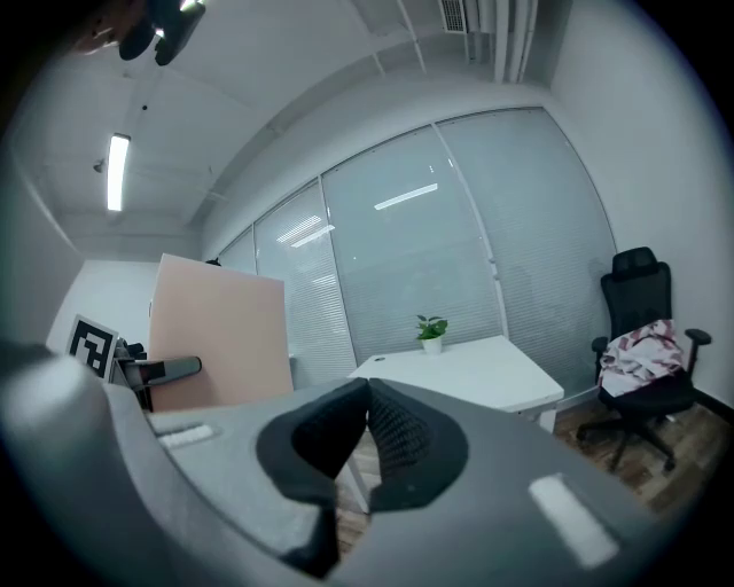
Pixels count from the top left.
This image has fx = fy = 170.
Q1. Okay, how far behind the small potted plant @ (432, 330) does pixel (341, 264) sit, in millimeters? Tell me briefly.
A1. 530 mm more distance.

Q2. How far is pixel (321, 171) from me, looking through this camera, in millimeters? Tell me briefly.
A2. 1445 mm or so.

Q3. Tell me the distance between the camera and pixel (419, 156). I need it in millimeters. Tell me briefly.
A3. About 1116 mm from the camera.

